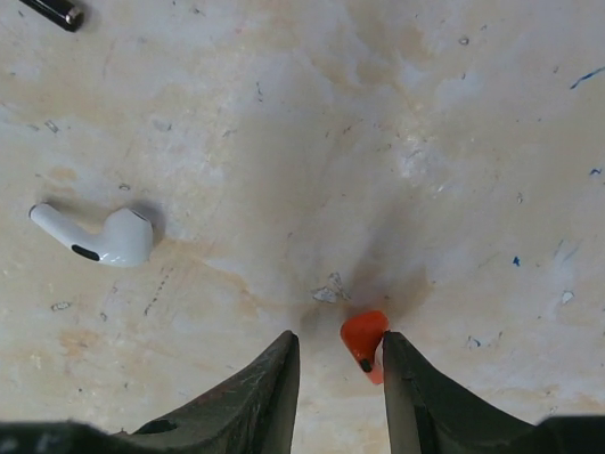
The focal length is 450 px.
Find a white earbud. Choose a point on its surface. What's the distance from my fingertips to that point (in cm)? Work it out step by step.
Where the fingertips would meet: pixel (343, 338), depth ~ 14.9 cm
White earbud: pixel (124, 240), depth ~ 12.2 cm
Ahead = object depth - fingertip depth = 12.2 - 14.9 = -2.7 cm
Right of the fingertips ~ -6.0 cm
Down from the fingertips ~ -3.0 cm
Total distance = sqrt(ahead**2 + right**2 + down**2) = sqrt((-2.7)**2 + (-6.0)**2 + (-3.0)**2) = 7.2 cm
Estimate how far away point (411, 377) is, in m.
0.100
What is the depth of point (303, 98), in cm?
11.7
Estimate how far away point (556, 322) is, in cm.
16.2
